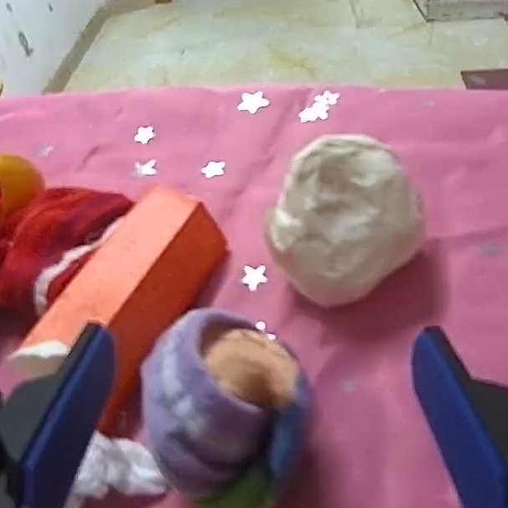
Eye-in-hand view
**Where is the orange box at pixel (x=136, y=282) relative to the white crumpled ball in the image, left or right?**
Left

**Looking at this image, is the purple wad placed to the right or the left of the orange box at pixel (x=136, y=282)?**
Right

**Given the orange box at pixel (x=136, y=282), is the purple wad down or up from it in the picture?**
Down

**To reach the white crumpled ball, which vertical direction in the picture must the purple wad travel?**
Up

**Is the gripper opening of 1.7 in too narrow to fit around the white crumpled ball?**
Yes

